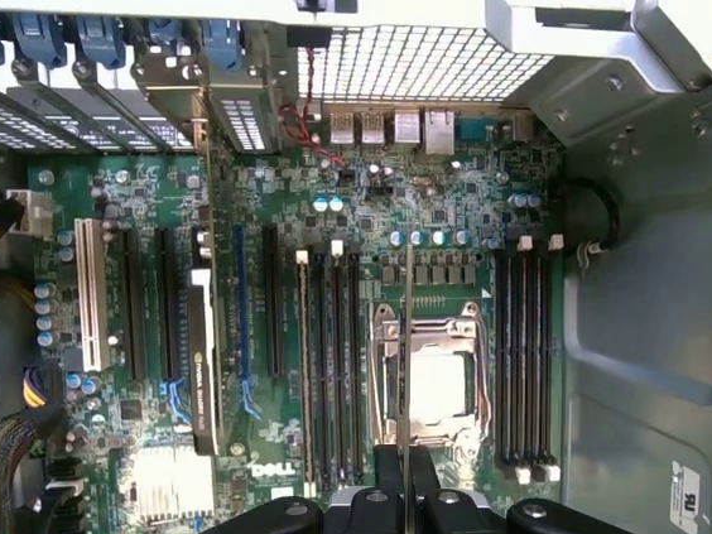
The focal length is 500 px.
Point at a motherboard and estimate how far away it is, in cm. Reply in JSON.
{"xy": [222, 293], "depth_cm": 24.3}
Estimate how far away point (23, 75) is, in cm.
17.8
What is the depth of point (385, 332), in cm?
30.7
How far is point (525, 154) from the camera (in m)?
0.316
